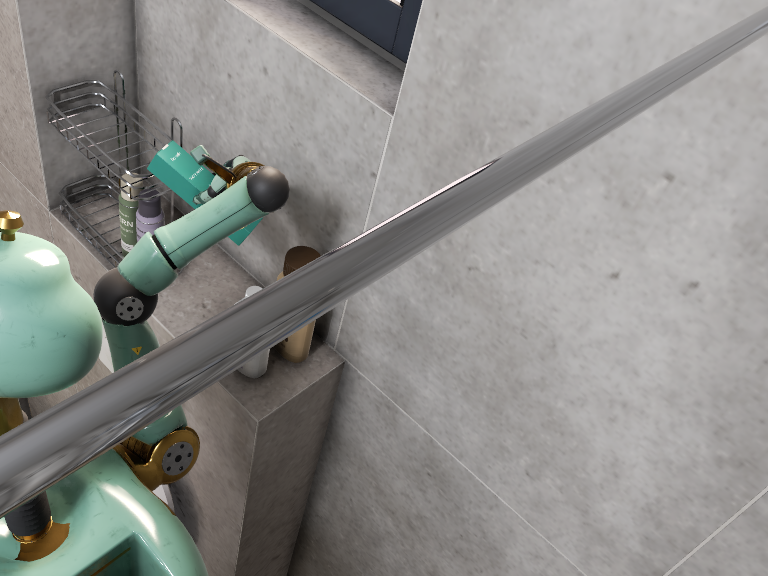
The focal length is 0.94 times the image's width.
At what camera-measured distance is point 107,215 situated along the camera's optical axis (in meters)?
1.37

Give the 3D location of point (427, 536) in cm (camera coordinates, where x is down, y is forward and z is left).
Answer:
(45.3, 132.7, -7.9)

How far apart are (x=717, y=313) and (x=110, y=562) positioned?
27.87 inches

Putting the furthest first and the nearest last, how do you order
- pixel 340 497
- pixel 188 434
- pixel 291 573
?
pixel 291 573
pixel 340 497
pixel 188 434

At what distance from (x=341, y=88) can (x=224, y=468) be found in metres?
0.72

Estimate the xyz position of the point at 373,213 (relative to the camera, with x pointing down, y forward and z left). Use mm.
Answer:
(-106, 1037, 15)

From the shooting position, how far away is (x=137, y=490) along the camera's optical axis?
857 millimetres

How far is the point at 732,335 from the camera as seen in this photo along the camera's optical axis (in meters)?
0.74

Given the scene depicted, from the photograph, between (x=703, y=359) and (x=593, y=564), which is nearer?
(x=703, y=359)

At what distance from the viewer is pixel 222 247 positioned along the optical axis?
137.4 cm

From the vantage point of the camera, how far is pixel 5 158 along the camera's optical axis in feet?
4.54

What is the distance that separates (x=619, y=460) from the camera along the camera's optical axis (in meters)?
0.92

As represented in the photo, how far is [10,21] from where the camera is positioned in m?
1.11

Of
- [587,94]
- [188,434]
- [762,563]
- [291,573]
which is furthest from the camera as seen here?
[291,573]

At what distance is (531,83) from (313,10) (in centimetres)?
45.2

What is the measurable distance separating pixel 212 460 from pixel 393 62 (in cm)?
78.1

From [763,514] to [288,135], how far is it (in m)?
0.79

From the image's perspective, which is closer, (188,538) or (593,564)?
(188,538)

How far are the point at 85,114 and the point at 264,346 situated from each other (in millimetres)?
1225

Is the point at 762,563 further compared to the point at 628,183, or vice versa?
the point at 762,563

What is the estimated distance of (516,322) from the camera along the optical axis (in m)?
0.94

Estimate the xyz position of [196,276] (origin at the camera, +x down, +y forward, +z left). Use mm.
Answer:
(-21, 1315, 339)

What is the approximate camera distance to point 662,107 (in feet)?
2.26
